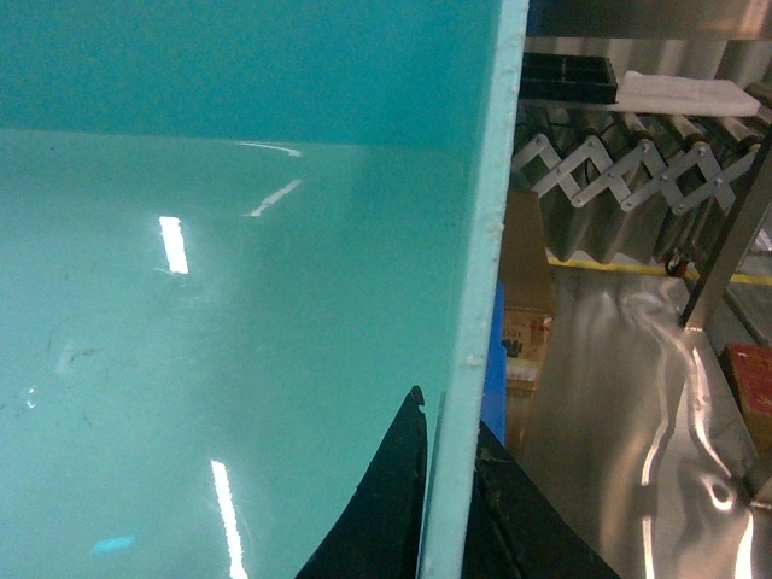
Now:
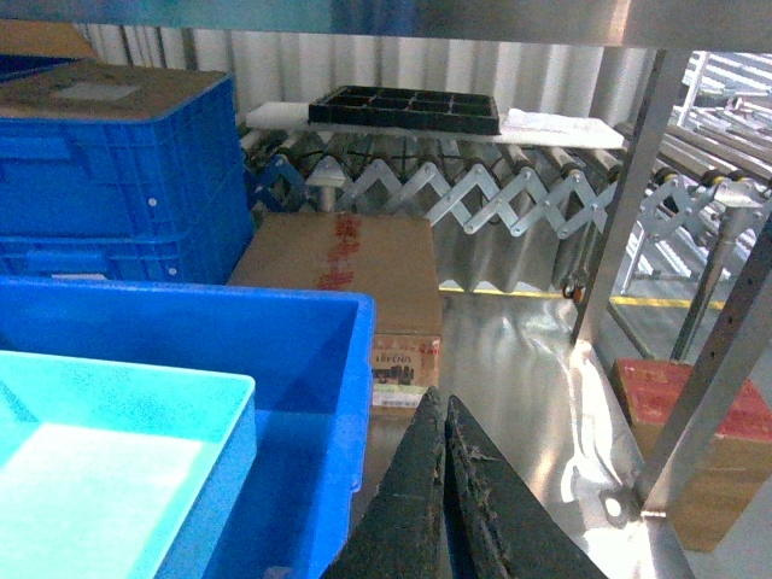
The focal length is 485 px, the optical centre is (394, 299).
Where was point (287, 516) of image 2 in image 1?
hidden
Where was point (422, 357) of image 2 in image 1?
[532, 333]
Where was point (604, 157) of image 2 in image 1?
[734, 126]
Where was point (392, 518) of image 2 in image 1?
on the gripper
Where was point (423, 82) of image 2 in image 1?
[532, 43]
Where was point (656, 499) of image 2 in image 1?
[770, 492]
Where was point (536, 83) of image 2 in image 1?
[657, 41]
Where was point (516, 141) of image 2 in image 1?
[634, 110]
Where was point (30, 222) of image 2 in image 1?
hidden
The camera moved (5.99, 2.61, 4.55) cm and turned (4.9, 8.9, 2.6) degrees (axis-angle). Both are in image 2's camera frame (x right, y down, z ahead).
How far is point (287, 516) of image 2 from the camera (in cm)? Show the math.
In image 1: hidden, so can't triangulate
Estimated depth ≈ 48.4 cm
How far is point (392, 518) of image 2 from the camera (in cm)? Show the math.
In image 1: it moves with the camera, so can't triangulate
Estimated depth ≈ 6.7 cm
